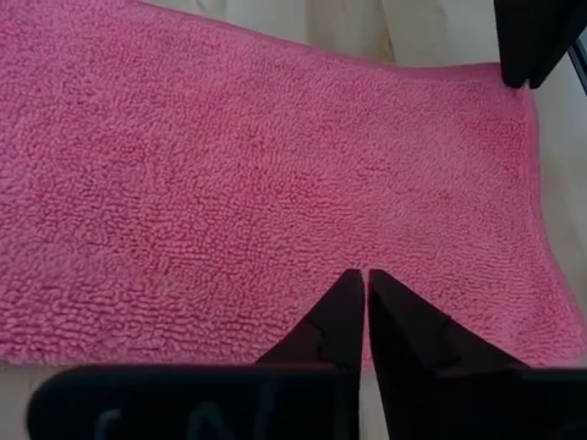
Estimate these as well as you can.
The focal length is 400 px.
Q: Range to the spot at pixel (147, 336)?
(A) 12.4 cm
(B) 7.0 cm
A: (A) 12.4 cm
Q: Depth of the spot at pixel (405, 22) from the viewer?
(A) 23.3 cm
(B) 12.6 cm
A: (A) 23.3 cm
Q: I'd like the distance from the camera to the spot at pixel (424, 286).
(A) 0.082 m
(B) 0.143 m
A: (B) 0.143 m
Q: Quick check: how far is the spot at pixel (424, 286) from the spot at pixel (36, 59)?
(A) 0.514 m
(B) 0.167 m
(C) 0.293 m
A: (B) 0.167 m
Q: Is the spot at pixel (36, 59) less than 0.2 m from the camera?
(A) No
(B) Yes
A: (B) Yes
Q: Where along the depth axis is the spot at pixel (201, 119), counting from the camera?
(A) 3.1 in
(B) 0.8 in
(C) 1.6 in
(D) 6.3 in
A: (D) 6.3 in
